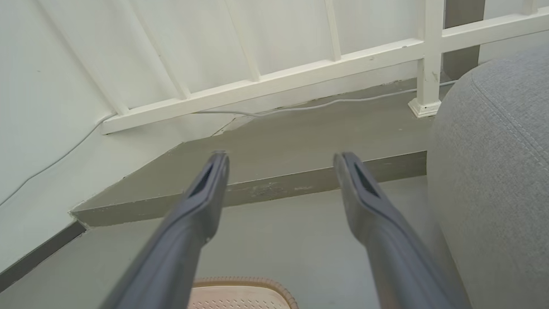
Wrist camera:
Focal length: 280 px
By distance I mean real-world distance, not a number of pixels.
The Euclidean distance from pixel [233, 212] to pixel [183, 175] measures 18.5 centimeters.
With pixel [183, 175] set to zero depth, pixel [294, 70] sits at -13.1 centimeters.
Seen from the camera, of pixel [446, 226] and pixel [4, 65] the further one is pixel [4, 65].
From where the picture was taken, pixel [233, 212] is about 68.9 centimeters away.
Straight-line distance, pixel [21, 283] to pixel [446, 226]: 100.6 centimeters.
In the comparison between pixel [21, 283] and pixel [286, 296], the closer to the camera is pixel [286, 296].
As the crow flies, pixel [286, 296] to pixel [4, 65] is 75.5 centimeters.
